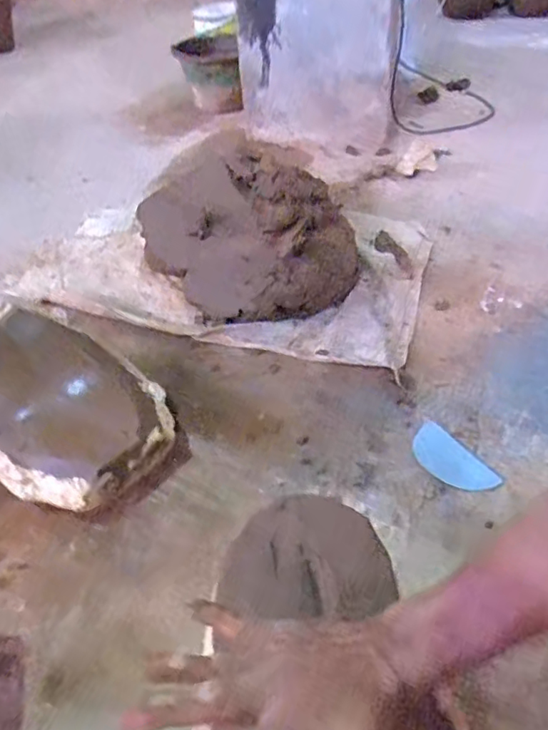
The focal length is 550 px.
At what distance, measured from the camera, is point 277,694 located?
34.1 cm

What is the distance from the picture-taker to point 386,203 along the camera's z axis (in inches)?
45.84

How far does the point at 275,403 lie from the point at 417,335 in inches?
9.95

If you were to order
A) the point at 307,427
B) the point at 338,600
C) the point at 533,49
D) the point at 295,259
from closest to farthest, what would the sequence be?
the point at 338,600, the point at 307,427, the point at 295,259, the point at 533,49

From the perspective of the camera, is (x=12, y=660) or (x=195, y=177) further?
(x=195, y=177)

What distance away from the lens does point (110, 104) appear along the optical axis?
6.159 feet

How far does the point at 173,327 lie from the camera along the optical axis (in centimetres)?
87.0

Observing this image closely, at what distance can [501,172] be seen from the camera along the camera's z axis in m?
1.22

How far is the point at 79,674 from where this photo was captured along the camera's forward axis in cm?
50.4

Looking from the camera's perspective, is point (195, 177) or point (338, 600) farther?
point (195, 177)

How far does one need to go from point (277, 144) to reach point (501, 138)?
0.57 meters

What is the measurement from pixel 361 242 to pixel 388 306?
23.8 centimetres

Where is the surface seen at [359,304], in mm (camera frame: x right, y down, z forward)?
(137, -96, 875)

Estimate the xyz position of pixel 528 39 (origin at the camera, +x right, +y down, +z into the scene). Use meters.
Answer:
(1.006, -1.288, 2.168)

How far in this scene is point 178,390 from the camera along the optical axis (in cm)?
75.7

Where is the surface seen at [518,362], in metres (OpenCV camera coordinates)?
(0.350, -0.004, 0.785)

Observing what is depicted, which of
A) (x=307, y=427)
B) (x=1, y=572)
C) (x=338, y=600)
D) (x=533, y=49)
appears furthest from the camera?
(x=533, y=49)

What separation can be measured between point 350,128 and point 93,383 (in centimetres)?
103.1

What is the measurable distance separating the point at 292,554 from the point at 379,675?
137 millimetres

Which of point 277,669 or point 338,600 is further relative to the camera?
point 338,600

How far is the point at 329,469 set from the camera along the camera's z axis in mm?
660

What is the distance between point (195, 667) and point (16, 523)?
36.6 centimetres

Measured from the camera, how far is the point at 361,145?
140.3 centimetres
